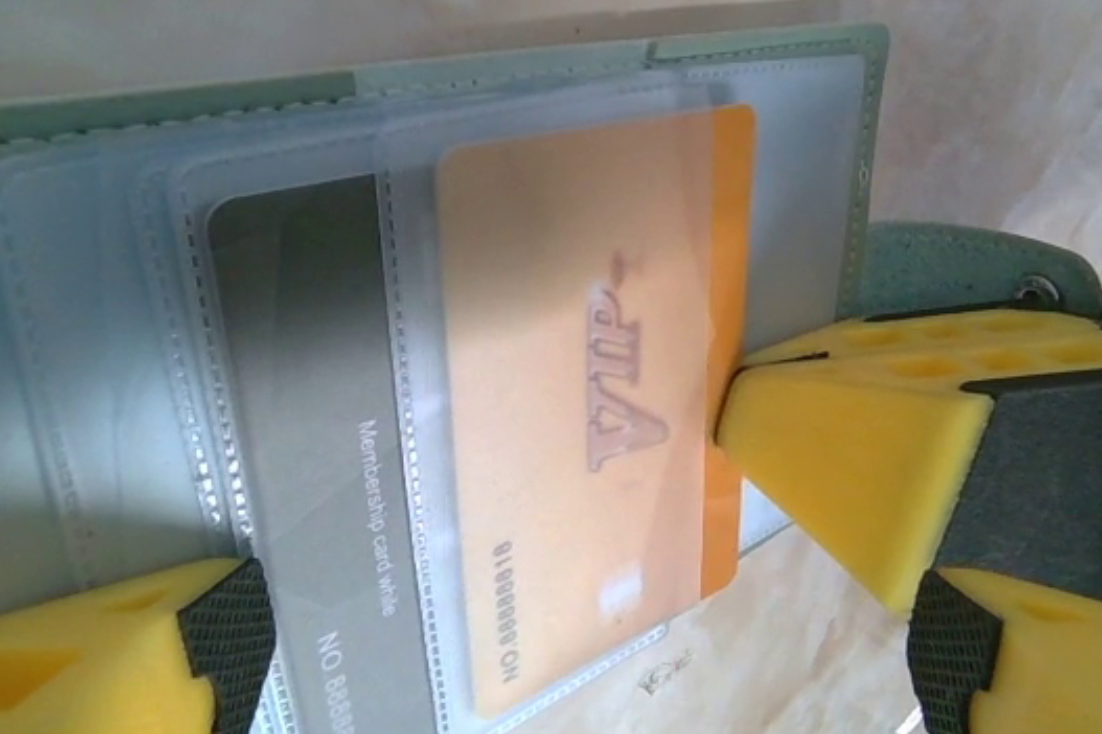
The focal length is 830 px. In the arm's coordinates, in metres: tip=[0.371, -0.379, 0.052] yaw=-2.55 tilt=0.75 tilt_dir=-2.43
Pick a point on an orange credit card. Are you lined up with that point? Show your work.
Orange credit card: at (592, 243)
Where the gripper would land if lowered straight down: (472, 514)
Gap right in the image ≈ 0.022 m
Gap up in the image ≈ 0.033 m
Image right, in the arm's axes = (cos(yaw), sin(yaw)) = (cos(-2.55), sin(-2.55)) = (-0.830, -0.558)
Image up, in the arm's axes = (-sin(yaw), cos(yaw)) = (0.558, -0.830)
Move = gap right * image right + gap up * image up = 0.022 * (-0.830, -0.558) + 0.033 * (0.558, -0.830) = (0.000, -0.040) m
Target = tip + move = (0.371, -0.379) + (0.000, -0.040) = (0.371, -0.419) m
Length of the move = sqrt(0.000^2 + (-0.040)^2) = 0.040 m
Lined up (within 0.02 m)? 0.040 >= 0.02, so no
